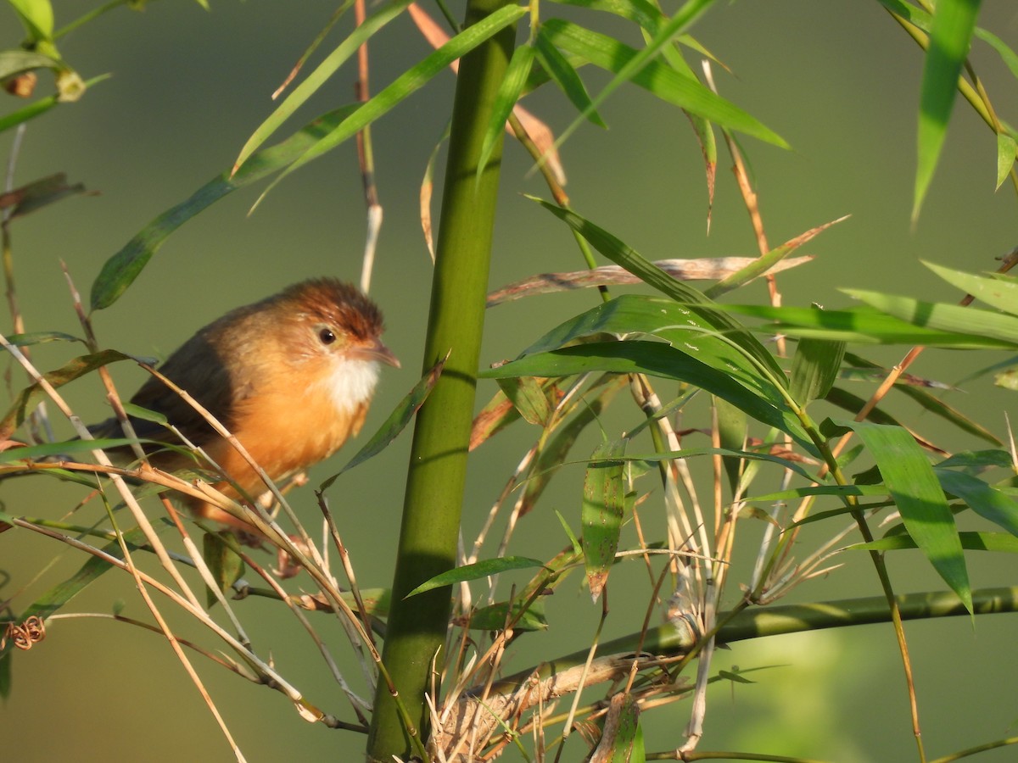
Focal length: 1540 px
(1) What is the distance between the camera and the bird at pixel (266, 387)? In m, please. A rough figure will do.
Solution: About 0.43 meters from the camera.
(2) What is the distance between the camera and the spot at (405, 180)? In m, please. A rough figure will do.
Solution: About 0.55 meters from the camera.
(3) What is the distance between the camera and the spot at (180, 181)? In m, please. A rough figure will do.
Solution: About 0.57 meters from the camera.
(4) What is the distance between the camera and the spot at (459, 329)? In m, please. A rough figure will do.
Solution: About 0.25 meters from the camera.
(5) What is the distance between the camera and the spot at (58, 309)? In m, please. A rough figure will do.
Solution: About 0.54 meters from the camera.
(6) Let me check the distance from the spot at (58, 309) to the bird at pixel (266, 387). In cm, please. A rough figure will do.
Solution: Around 15 centimeters.
